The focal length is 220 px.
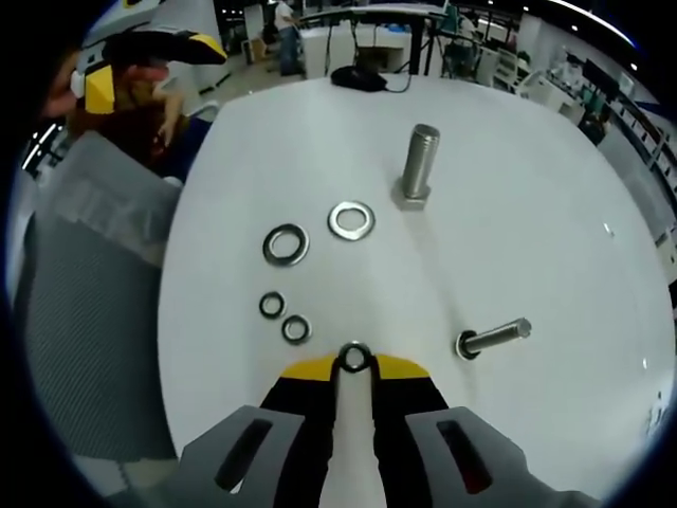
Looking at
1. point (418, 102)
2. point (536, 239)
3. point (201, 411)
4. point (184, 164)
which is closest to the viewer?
point (201, 411)

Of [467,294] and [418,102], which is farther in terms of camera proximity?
[418,102]

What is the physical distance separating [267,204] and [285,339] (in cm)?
11.5

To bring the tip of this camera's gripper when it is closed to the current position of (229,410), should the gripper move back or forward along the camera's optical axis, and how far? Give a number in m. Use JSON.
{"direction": "back", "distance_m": 0.018}

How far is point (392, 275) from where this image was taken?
0.490 ft

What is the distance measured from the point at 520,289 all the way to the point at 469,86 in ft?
1.740

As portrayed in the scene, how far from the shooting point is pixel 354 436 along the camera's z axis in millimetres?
102

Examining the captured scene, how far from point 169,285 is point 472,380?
0.804ft

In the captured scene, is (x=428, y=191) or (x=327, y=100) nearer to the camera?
(x=428, y=191)

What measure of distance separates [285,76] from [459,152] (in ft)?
12.192

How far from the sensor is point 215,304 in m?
0.143

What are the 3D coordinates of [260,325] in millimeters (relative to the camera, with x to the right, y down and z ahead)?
(-57, 44, 136)

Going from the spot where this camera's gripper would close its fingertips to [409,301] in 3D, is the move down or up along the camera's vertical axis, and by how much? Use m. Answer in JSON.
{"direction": "up", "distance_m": 0.034}

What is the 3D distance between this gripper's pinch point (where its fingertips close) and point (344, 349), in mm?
9

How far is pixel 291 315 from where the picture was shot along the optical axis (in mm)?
139

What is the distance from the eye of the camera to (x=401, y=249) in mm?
159

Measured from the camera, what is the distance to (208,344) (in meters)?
0.129

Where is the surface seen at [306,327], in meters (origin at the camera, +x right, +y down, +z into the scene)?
(-0.025, 0.043, 0.134)

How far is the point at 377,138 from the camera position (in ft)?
0.746

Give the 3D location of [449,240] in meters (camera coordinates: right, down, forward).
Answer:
(0.079, -0.014, 0.161)

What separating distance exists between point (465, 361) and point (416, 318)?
1.80 inches

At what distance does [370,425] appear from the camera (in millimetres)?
105

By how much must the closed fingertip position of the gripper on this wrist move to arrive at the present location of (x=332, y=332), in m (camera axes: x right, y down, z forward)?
(-0.013, -0.016, 0.008)

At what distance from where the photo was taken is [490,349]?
12.0 centimetres

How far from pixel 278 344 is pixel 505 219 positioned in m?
0.215

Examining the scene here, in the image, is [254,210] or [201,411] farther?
[254,210]

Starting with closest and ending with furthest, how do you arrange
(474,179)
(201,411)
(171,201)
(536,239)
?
(201,411) → (536,239) → (474,179) → (171,201)
